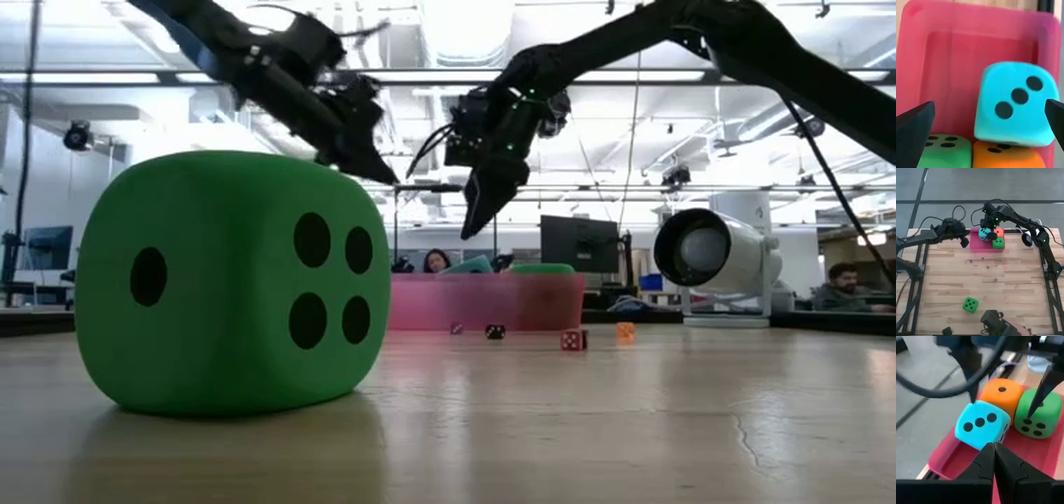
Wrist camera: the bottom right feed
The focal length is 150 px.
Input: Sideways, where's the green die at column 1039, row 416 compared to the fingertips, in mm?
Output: right 98 mm
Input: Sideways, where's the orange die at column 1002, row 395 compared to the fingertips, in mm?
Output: right 34 mm
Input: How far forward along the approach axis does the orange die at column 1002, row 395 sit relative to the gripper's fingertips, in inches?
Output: 8.3 in
